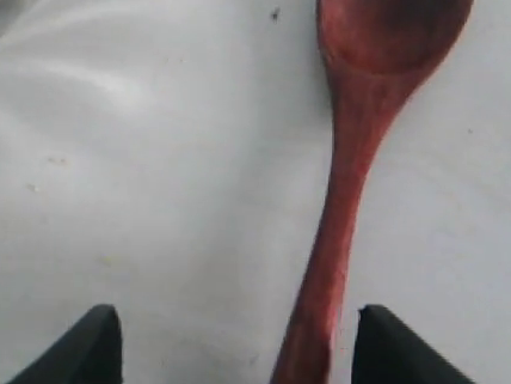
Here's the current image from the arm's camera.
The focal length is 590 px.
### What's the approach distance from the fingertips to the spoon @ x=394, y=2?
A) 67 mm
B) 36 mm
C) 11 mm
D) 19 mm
A) 67 mm

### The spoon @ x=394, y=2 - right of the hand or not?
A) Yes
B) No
A) Yes

